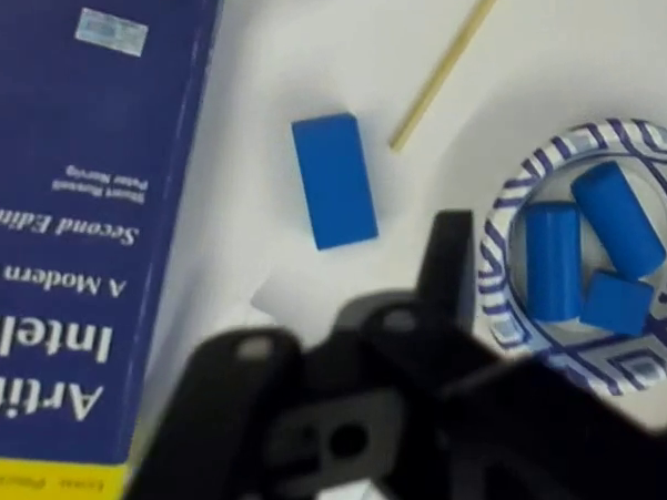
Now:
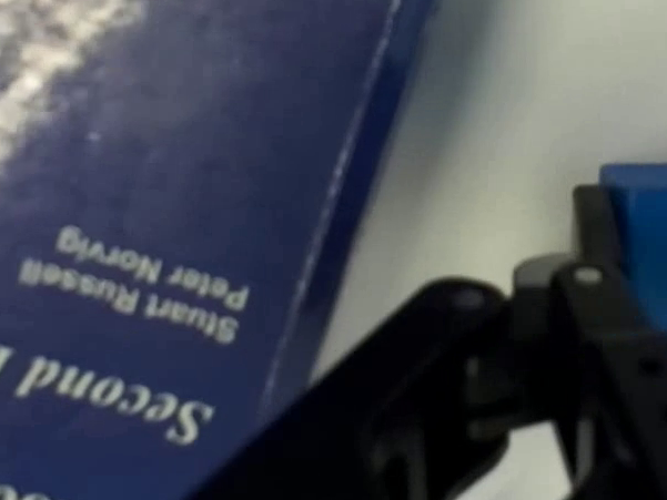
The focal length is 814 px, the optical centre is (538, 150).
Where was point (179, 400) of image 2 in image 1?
[124, 228]
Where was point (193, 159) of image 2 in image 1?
[118, 133]
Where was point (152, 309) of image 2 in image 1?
[109, 193]
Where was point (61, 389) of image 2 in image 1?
[75, 229]
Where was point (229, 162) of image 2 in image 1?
[133, 132]
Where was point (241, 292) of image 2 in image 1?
[144, 182]
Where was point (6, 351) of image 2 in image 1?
[49, 217]
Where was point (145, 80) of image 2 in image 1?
[95, 104]
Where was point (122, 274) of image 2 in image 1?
[95, 181]
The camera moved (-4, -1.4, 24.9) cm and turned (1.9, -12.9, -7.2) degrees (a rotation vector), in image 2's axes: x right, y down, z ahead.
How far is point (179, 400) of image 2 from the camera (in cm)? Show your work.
In image 1: (124, 228)
Lens distortion: small
Without the rotation = (124, 228) rotated by (-1.9, 12.9, 7.2) degrees = (326, 210)
Shift in y = 210 - 400 = -190 px
Pixels from centre = 210 - 150 = 60 px
Depth = (focal length * move down - pixels from centre * move ahead) / shift = (814 * (-1.4) - 60 * 24.9) / (-190) = (-1139.6 - 1494) / (-190) = -2633.6 / (-190) = 13.9 cm
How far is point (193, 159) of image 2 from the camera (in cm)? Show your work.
In image 1: (118, 133)
Lens distortion: small
Without the rotation = (118, 133) rotated by (-1.9, 12.9, 7.2) degrees = (332, 123)
Shift in x = 332 - 193 = 139 px
Pixels from centre = 332 - 538 = -206 px
Depth = (focal length * move right - pixels from centre * move ahead) / shift = (814 * (-4) - (-206) * 24.9) / 139 = (-3256 - (-5129.4)) / 139 = 1873.4 / 139 = 13.5 cm
